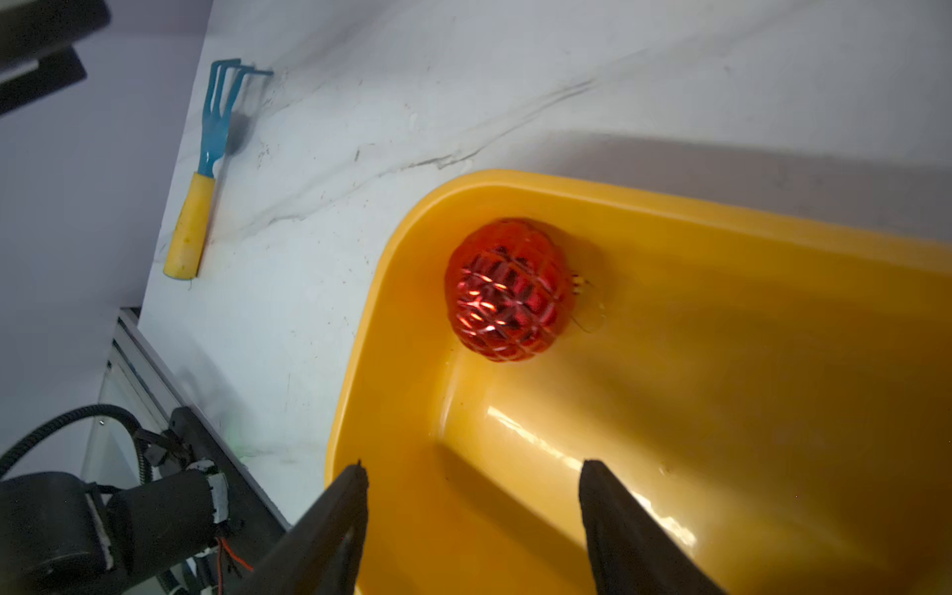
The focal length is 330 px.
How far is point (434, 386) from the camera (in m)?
0.18
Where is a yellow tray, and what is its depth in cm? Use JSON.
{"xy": [390, 258], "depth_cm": 13.5}
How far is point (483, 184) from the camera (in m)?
0.12
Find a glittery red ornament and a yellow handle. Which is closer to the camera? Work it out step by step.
Glittery red ornament: pixel (511, 289), depth ≈ 13.3 cm
Yellow handle: pixel (191, 230), depth ≈ 32.5 cm
Compare the depths: 13.3 < 32.5
Answer: glittery red ornament
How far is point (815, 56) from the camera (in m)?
0.12
